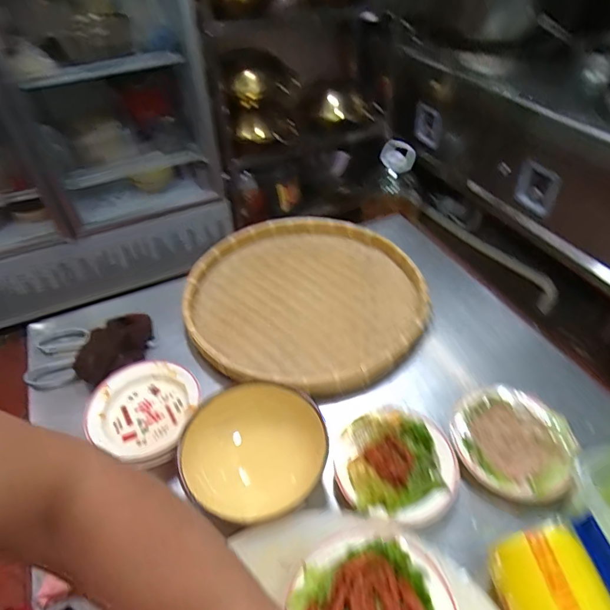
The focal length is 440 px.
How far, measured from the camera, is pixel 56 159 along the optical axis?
1.288 m

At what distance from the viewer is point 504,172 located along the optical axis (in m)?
1.448

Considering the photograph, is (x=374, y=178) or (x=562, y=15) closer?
(x=562, y=15)

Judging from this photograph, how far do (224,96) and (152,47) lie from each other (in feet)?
1.233

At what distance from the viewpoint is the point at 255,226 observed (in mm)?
903

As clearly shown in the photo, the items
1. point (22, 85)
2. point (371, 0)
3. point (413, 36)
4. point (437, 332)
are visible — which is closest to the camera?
point (437, 332)

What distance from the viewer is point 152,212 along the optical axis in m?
1.523

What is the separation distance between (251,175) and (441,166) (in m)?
0.764

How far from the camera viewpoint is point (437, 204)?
2.044 metres

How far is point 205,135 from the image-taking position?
5.176 ft

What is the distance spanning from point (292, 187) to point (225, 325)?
47.39 inches

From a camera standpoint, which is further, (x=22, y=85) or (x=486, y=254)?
(x=486, y=254)

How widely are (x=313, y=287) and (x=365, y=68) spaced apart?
4.094 ft

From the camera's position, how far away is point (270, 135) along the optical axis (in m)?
1.606

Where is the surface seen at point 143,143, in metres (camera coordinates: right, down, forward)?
(-0.602, -0.600, 1.638)

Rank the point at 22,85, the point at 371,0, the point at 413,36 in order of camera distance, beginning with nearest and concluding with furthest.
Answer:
1. the point at 22,85
2. the point at 371,0
3. the point at 413,36

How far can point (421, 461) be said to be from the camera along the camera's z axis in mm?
570

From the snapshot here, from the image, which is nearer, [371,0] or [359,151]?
[371,0]

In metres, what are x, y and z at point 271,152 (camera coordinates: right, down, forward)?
(-0.129, -0.579, 1.673)

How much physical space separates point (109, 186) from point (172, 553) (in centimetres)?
139.5

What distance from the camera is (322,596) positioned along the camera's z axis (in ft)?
1.350

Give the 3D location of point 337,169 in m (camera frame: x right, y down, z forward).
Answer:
(0.143, -0.600, 1.953)

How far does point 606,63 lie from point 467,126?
0.441m
